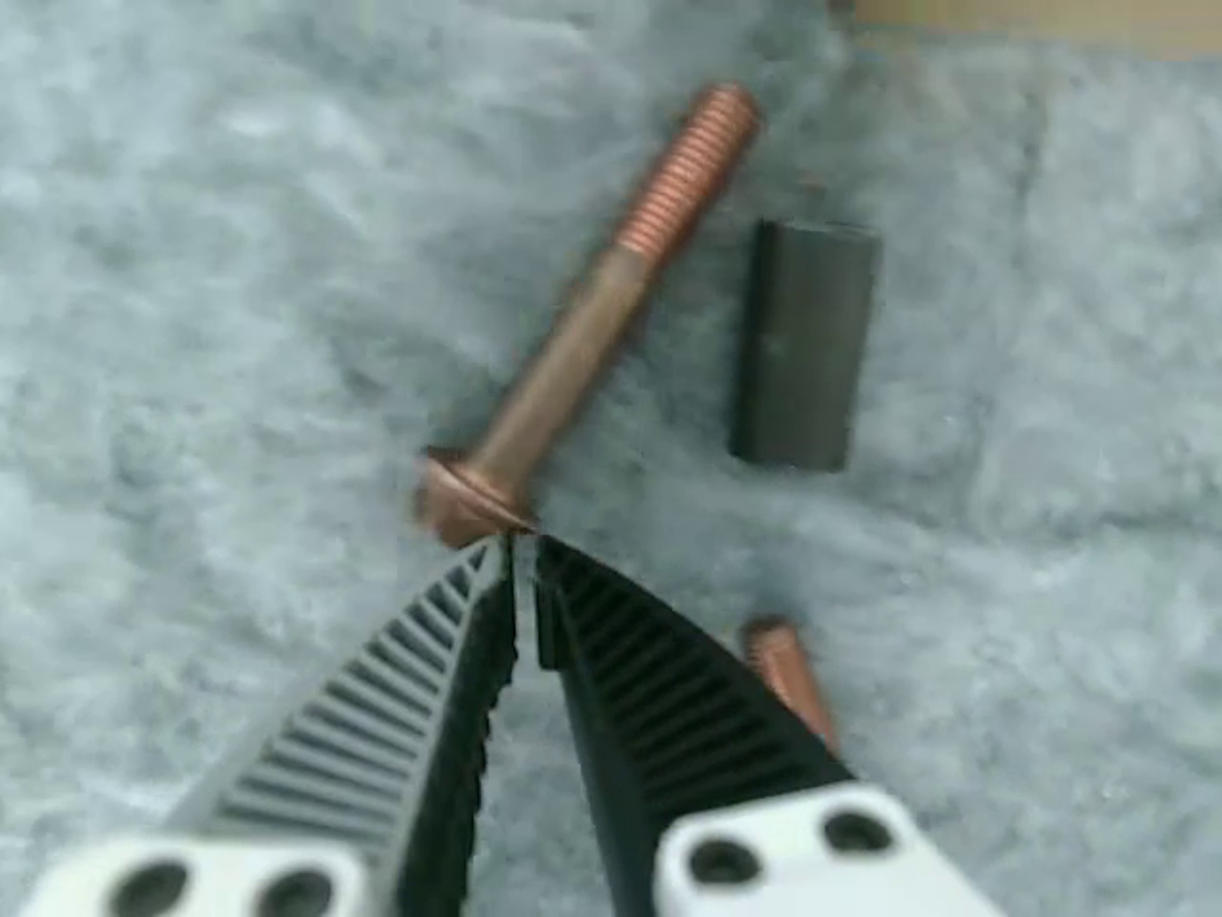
Depth reading at the copper bolt at x=583, y=325?
A) 6.4 centimetres
B) 3.2 centimetres
C) 1.6 centimetres
D) 12.9 centimetres
D)
Depth reading at the black sleeve at x=802, y=344?
A) 28.0 centimetres
B) 41.3 centimetres
C) 12.9 centimetres
D) 19.0 centimetres
C)
how wide would u say the black sleeve at x=802, y=344 is
In centimetres, please.
1.9 centimetres
